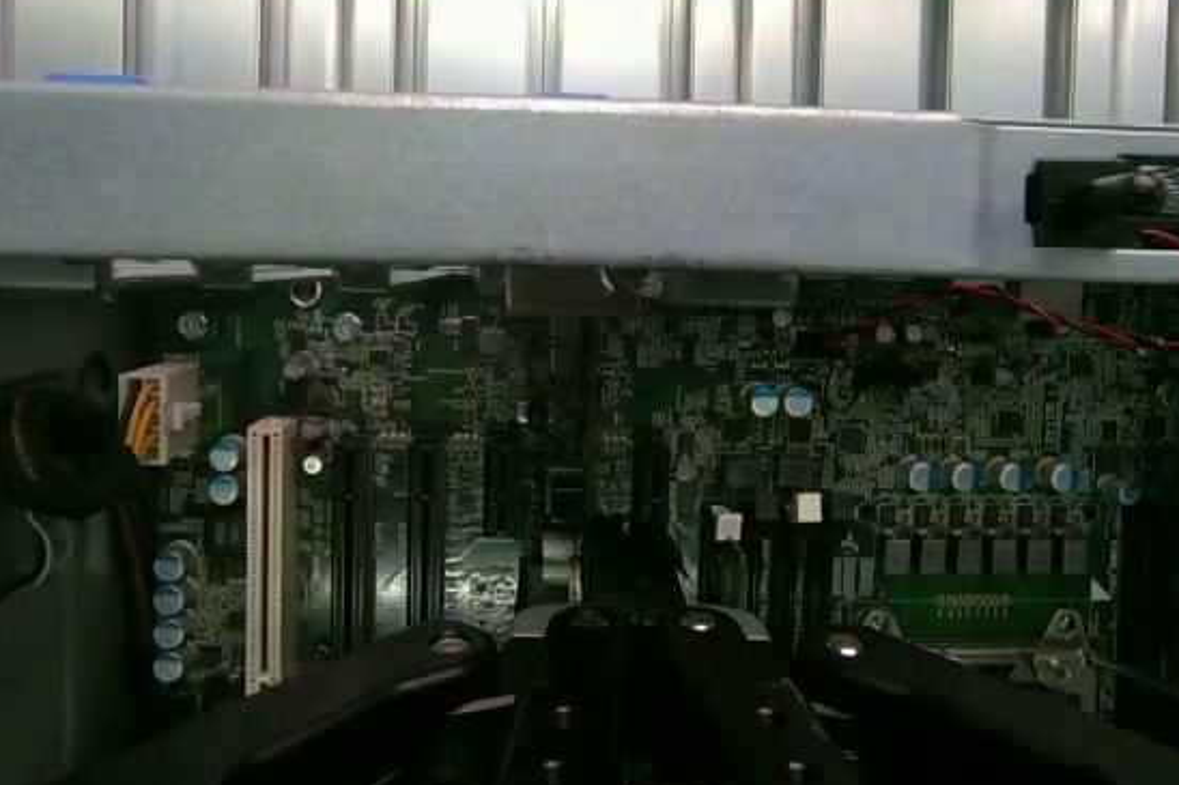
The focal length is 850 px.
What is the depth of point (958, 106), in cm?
25.9
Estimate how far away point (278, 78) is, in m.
0.246
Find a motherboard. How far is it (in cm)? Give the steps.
Pixel: (915, 459)
Opposite edges: (155, 494), (1153, 463)
Size in the image = √((1153 - 155)² + (494 - 463)²) = 998 px
Actual size ≈ 28.1 cm
Depth = focal length × actual size / size in the image = 850 × 28.1 / 998 = 23.9 cm
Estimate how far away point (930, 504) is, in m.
0.240
